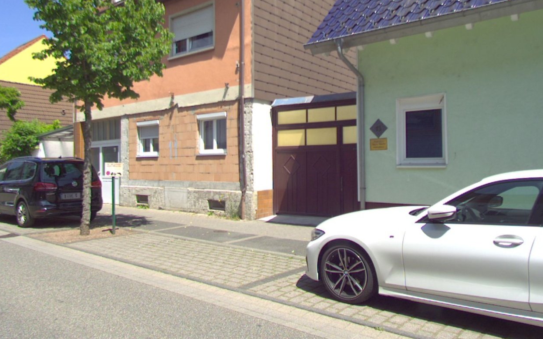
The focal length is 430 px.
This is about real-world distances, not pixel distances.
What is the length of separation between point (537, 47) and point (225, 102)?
762 cm

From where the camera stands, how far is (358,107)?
971 centimetres

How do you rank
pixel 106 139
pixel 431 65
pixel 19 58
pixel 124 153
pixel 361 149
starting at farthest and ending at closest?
pixel 19 58, pixel 106 139, pixel 124 153, pixel 361 149, pixel 431 65

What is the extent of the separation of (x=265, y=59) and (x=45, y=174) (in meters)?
6.40

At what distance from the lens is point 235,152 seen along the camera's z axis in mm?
12125

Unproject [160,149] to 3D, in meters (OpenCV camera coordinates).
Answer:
(-3.66, -0.65, 14.21)

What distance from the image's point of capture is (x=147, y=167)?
48.3ft

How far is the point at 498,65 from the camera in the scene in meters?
7.99

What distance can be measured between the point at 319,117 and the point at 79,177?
639 cm

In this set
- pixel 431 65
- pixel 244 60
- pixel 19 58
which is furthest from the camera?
pixel 19 58

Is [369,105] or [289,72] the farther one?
[289,72]

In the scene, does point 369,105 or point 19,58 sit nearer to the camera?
point 369,105

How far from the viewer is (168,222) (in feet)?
36.2

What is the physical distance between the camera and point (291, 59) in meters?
13.2

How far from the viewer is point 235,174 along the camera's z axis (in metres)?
12.1

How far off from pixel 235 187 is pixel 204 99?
9.23 ft

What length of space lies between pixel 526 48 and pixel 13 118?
75.9 feet

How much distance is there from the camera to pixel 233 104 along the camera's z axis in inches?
479

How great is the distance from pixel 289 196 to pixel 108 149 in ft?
33.5

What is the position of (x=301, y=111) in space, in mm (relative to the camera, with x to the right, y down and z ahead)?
(829, -1564, 11911)

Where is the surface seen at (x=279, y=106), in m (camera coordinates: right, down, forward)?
(0.22, -1.75, 12.33)

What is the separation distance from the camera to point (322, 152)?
11.6 m

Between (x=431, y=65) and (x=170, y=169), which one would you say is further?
(x=170, y=169)
